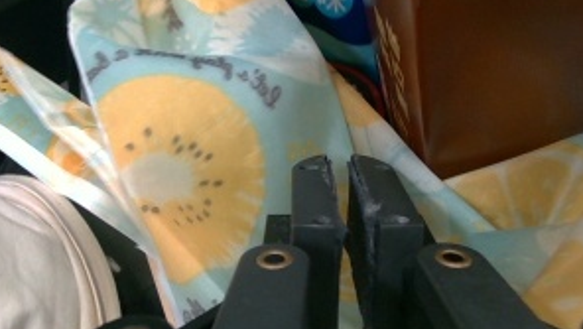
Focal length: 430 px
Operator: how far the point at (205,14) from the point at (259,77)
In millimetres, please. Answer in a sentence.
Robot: The point at (205,14) and the point at (259,77) sit about 40 millimetres from each other.
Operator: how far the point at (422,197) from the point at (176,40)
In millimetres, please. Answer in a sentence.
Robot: The point at (422,197) and the point at (176,40) sit about 96 millimetres from each other.
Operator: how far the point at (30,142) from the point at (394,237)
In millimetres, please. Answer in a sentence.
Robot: The point at (30,142) and the point at (394,237) sit about 156 millimetres from each other.
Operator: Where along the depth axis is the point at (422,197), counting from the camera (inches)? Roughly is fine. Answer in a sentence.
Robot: The point at (422,197) appears at a camera distance of 5 inches.
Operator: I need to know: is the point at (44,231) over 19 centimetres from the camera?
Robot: yes
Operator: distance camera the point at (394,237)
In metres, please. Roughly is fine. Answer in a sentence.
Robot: The point at (394,237) is at a depth of 0.08 metres.
